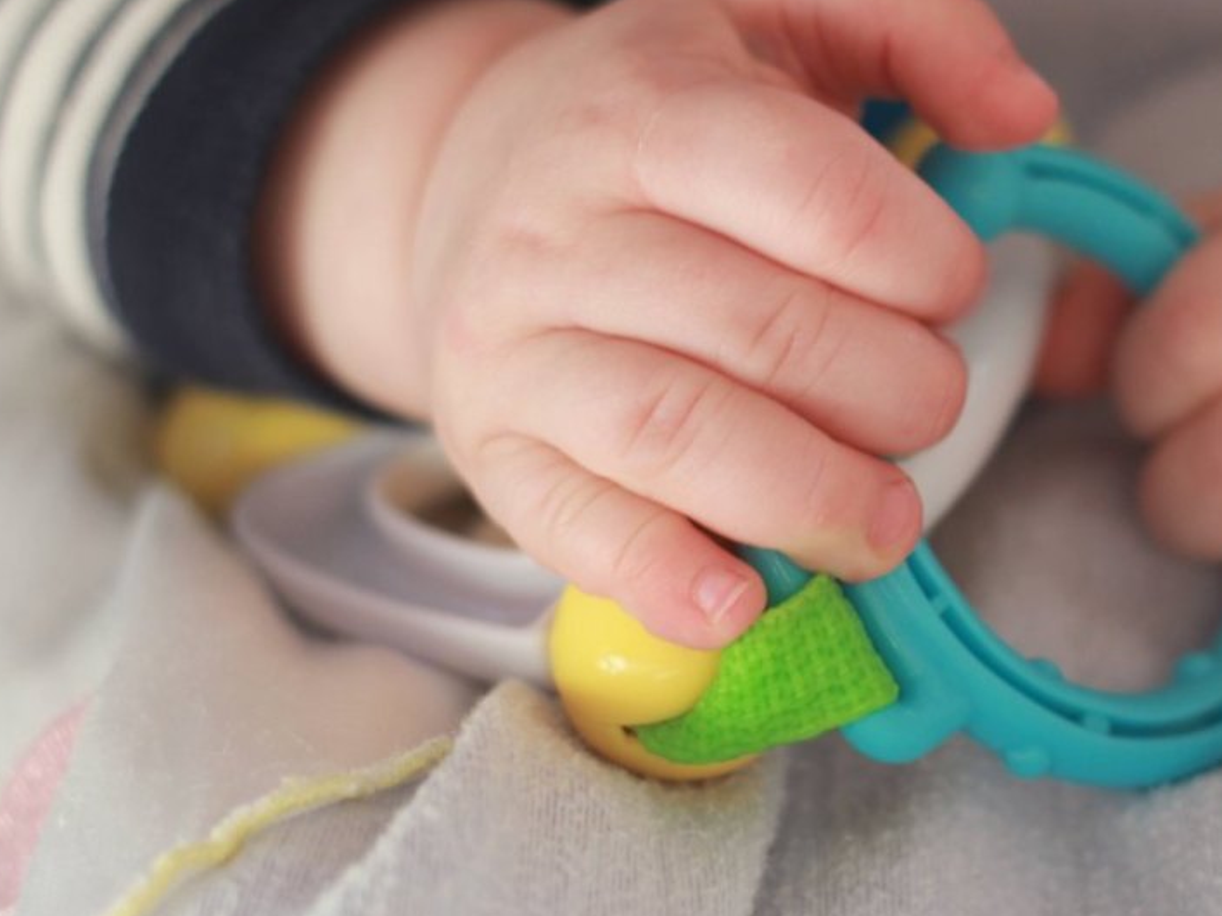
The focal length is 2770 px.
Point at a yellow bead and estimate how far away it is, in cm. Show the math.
Pixel: (624, 683)
Edges: (555, 604), (711, 776)
Apparent span = sqrt((711 - 555)^2 + (776 - 604)^2) = 232 px
True span: about 2.1 cm
Distance from the camera = focal length * true span / apparent span = 2770 * 2.1 / 232 = 25.1 cm
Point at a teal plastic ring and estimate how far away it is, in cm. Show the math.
Pixel: (1037, 687)
Edges: (1050, 146), (1075, 780)
Apparent span = sqrt((1075 - 1050)^2 + (780 - 146)^2) = 634 px
True span: about 6.0 cm
Distance from the camera = focal length * true span / apparent span = 2770 * 6.0 / 634 = 26.2 cm
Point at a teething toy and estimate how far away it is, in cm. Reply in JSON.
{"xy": [816, 624], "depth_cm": 24.1}
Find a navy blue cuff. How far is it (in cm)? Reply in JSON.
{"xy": [244, 132], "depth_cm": 29.9}
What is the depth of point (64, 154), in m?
0.314
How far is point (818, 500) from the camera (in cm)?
23.6
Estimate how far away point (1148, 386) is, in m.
0.284
